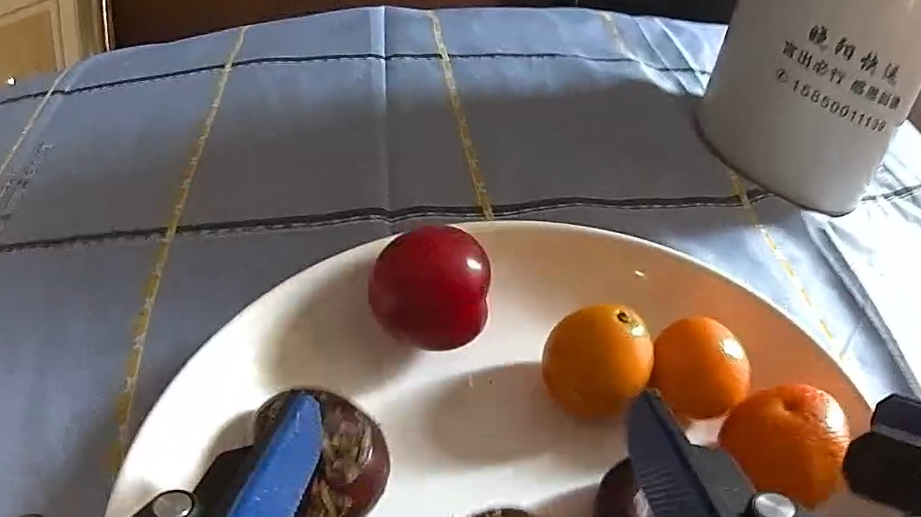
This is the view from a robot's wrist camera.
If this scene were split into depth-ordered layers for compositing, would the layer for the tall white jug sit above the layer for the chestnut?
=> No
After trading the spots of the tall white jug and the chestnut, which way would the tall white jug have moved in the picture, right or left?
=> Left
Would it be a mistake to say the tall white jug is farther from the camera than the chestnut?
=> No
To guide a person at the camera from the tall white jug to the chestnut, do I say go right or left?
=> Left
